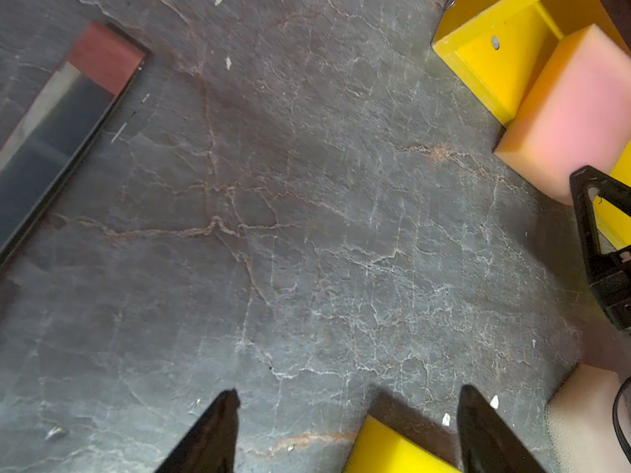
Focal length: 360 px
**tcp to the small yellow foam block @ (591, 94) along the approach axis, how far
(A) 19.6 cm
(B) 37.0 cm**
A

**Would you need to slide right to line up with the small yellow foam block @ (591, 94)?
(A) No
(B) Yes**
B

